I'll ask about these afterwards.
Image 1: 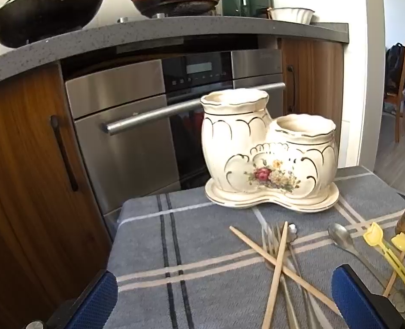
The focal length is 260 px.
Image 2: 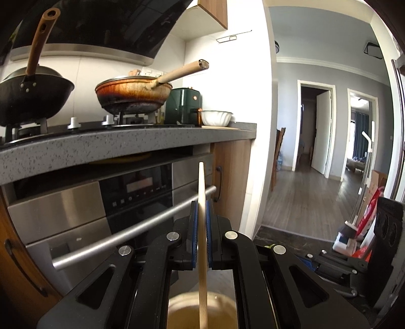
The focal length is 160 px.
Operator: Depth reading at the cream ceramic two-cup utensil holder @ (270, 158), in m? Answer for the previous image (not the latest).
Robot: 0.301
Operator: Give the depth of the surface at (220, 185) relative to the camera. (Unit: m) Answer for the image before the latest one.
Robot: 0.340
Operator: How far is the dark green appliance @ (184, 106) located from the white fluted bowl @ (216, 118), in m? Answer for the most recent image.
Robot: 0.233
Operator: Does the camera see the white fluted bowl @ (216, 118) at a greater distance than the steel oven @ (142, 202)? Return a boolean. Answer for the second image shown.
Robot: True
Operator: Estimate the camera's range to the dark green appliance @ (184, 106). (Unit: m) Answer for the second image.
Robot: 0.889
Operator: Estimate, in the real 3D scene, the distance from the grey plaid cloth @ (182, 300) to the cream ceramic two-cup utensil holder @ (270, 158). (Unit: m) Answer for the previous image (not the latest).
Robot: 0.184
